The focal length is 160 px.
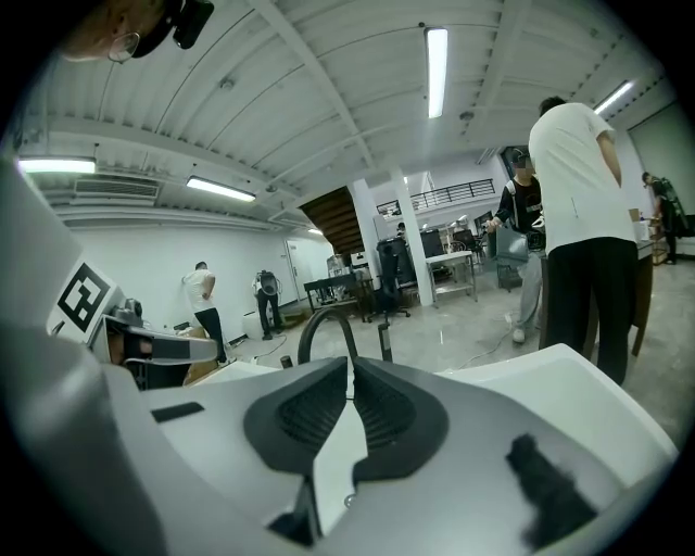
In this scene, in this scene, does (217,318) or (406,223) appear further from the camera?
(406,223)

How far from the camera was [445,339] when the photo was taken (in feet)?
5.190

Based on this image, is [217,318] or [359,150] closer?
[217,318]

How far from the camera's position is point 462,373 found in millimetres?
411

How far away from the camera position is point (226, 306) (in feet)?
9.798

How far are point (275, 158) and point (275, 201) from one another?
1.470 meters

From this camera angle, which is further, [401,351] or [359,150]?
[359,150]

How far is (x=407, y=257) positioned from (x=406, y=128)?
2335 millimetres

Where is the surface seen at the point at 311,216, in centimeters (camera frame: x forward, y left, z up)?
(422.8, 108.0, 166.1)

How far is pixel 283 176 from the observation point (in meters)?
2.701

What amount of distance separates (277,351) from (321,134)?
335.5cm

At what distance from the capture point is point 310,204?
389.8 centimetres

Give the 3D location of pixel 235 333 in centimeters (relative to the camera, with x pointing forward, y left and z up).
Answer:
(303.2, 251.5, -121.9)

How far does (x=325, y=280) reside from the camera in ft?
9.719

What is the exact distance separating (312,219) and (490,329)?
4.464 m

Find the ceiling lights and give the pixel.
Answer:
[437,67]

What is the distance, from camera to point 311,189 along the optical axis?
321.4 centimetres

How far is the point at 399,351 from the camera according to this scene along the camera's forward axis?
163.3 centimetres
